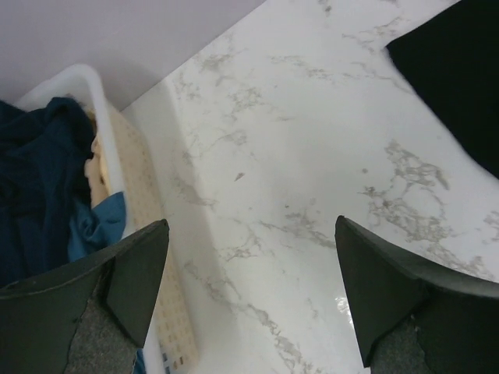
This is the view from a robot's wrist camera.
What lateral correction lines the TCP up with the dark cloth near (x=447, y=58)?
173 mm to the right
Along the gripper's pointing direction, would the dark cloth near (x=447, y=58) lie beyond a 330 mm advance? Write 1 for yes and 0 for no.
0
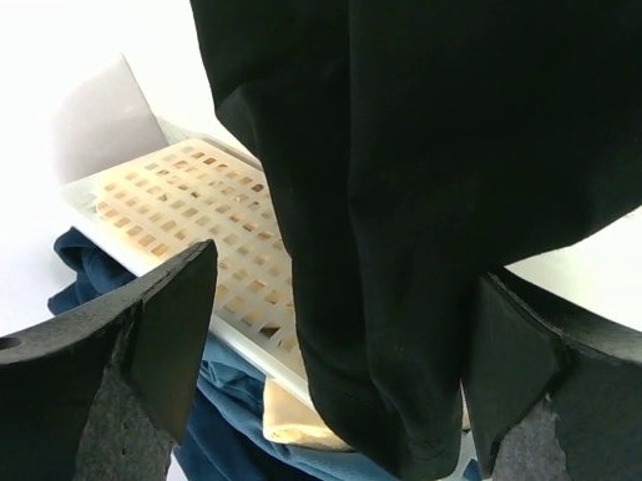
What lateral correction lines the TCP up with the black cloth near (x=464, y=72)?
37 mm to the right
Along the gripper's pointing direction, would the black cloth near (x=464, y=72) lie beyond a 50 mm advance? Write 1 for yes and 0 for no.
0
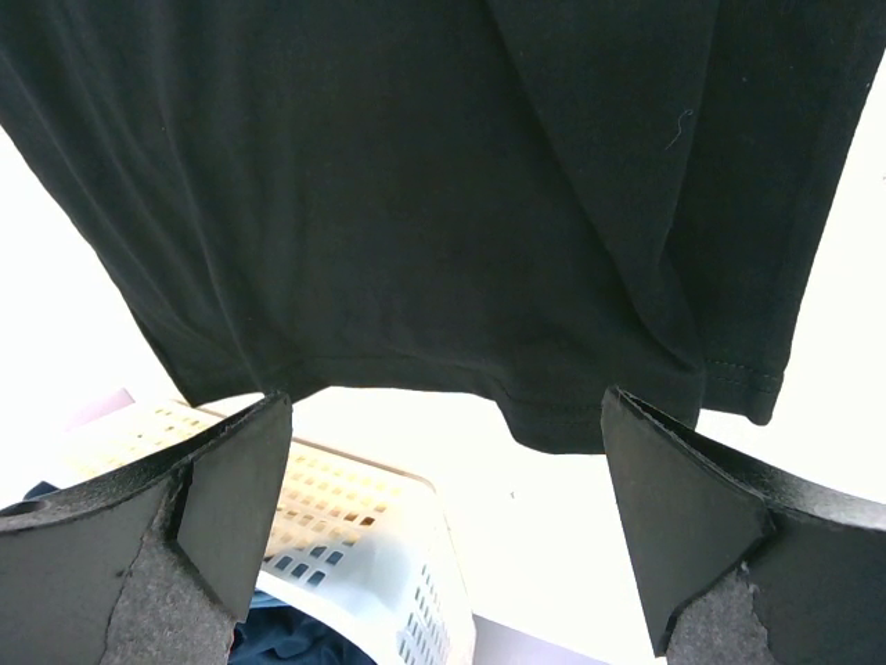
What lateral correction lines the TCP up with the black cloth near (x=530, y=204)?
29 mm to the right
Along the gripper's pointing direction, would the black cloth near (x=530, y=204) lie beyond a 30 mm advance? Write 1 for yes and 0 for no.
1
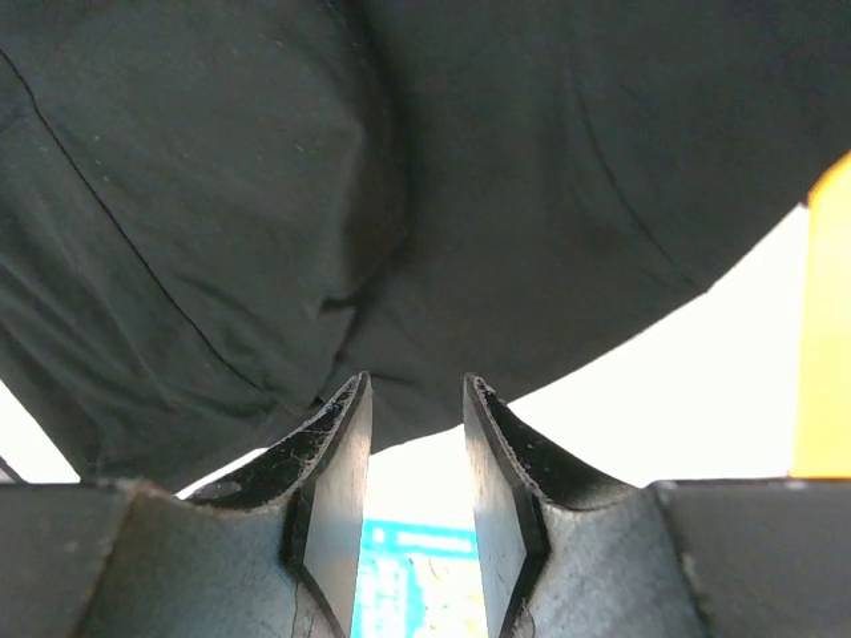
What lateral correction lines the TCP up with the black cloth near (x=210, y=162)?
80 mm to the left
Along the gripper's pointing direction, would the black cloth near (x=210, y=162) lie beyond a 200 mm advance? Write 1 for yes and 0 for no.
0
